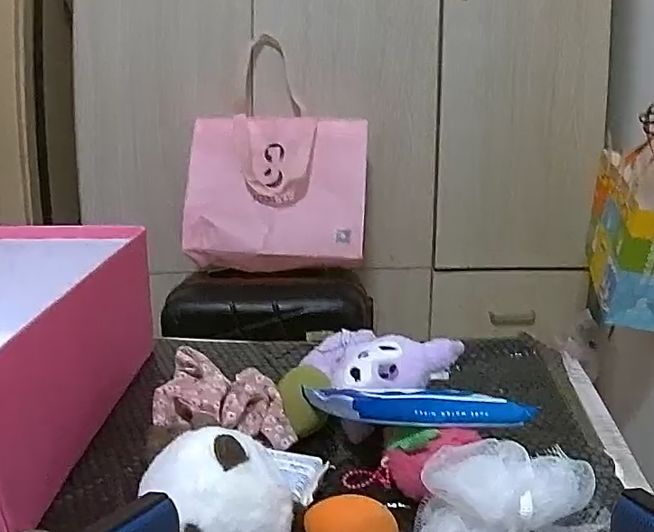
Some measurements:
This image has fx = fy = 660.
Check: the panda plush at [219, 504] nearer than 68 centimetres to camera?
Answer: Yes.
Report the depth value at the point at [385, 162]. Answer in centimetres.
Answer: The point at [385, 162] sits about 126.8 centimetres away.
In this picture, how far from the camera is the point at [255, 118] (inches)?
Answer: 46.7 inches.
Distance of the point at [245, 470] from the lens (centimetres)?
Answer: Close to 29.6 centimetres.
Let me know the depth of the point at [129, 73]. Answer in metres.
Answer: Somewhere near 1.207 metres.
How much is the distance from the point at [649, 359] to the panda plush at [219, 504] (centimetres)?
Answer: It's about 97.9 centimetres.
